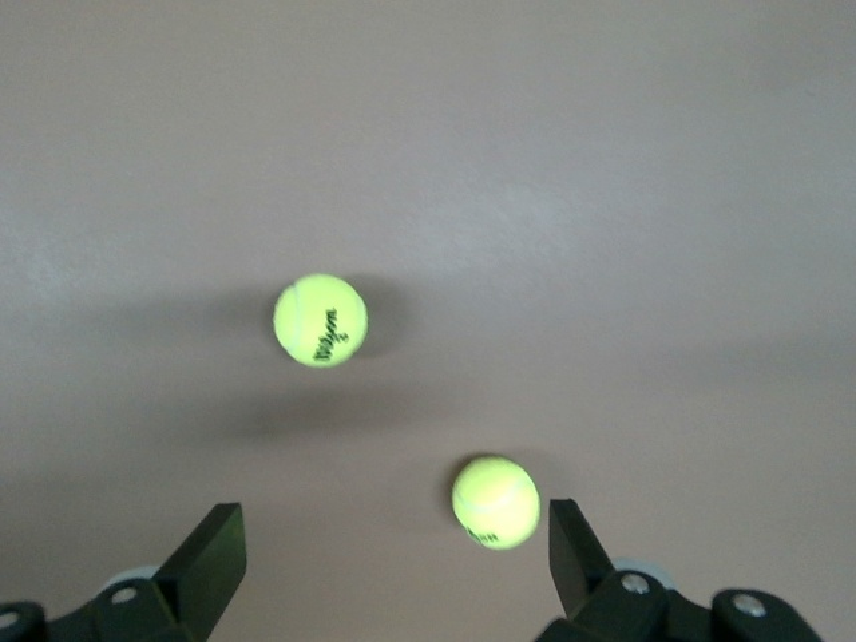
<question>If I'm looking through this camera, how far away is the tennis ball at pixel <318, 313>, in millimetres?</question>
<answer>364 millimetres</answer>
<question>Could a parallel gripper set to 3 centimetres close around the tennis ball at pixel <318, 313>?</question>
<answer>No</answer>
